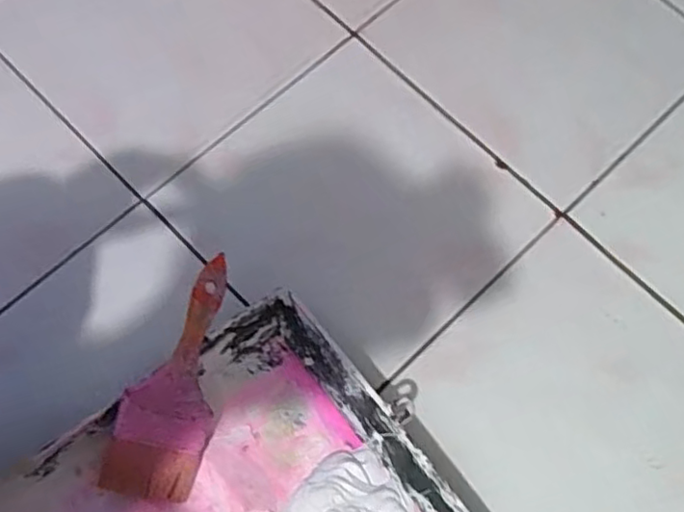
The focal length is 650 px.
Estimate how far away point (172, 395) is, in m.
0.53
